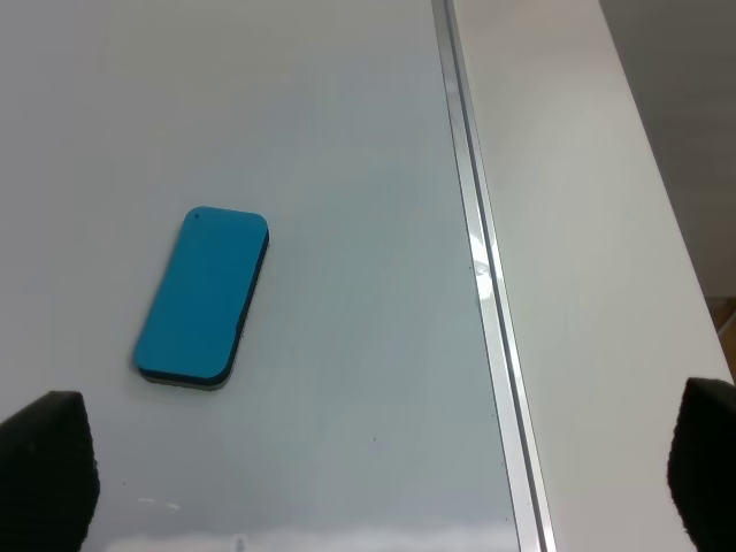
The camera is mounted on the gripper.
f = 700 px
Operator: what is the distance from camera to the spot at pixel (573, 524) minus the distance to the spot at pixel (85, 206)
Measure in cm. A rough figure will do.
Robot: -10 centimeters
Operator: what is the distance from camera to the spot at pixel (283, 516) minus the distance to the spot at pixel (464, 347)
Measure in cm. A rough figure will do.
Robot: -7 centimeters
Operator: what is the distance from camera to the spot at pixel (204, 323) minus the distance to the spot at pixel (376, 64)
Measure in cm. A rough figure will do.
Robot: -16 centimeters
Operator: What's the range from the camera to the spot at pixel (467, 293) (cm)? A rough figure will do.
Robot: 43 centimeters
